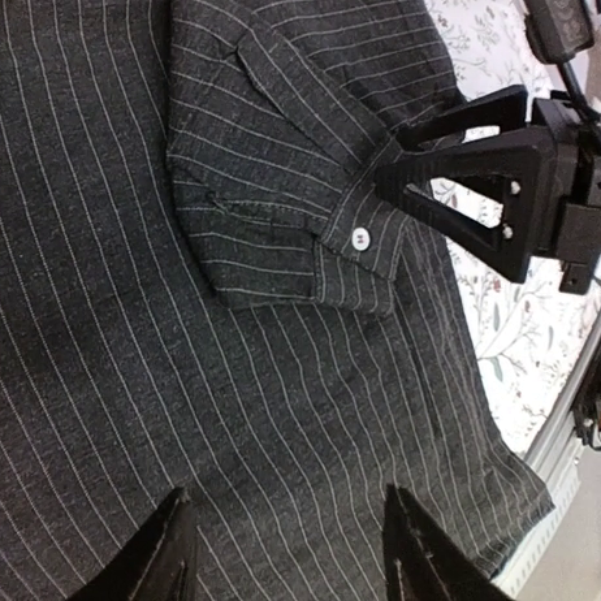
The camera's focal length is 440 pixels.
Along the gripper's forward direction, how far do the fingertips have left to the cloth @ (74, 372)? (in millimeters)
That'd be 66 millimeters.
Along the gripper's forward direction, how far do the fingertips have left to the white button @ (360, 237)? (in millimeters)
That'd be 153 millimeters.
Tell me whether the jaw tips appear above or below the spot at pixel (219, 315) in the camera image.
The jaw tips appear below the spot at pixel (219, 315) in the camera image.
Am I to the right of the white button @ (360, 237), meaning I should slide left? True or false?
False.
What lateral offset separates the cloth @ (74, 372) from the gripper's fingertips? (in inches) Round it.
That's 3 inches left.
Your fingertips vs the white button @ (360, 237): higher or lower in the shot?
In the shot, the fingertips appear lower than the white button @ (360, 237).
